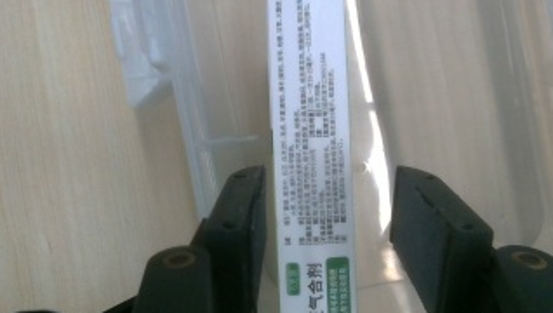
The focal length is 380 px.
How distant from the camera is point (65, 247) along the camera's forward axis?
232mm

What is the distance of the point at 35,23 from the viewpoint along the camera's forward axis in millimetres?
232

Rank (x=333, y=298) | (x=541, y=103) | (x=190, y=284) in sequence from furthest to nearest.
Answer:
(x=541, y=103), (x=333, y=298), (x=190, y=284)

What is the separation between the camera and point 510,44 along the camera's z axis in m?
0.23

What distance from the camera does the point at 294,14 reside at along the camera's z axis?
13.1 centimetres

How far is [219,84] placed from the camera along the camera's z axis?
0.23 m

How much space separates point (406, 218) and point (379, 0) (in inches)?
6.98

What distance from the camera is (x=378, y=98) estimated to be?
22.9cm

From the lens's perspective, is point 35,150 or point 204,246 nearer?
point 204,246

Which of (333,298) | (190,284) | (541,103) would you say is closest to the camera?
(190,284)

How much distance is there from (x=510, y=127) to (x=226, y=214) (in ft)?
0.71

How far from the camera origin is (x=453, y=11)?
229 millimetres

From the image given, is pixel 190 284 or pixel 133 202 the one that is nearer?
pixel 190 284

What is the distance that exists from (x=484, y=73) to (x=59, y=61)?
10.11 inches

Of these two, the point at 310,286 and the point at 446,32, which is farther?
the point at 446,32

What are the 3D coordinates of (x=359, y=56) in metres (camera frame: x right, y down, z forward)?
(0.050, -0.061, 0.230)

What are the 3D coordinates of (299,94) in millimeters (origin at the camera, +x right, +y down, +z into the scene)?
(8, -21, 131)

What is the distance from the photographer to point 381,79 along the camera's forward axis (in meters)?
0.23

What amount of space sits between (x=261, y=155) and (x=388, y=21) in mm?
112

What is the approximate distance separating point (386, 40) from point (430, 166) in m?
0.08

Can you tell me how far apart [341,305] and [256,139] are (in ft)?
0.41

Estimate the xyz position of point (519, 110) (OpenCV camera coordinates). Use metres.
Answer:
(0.151, -0.029, 0.228)

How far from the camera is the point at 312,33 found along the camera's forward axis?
131 mm
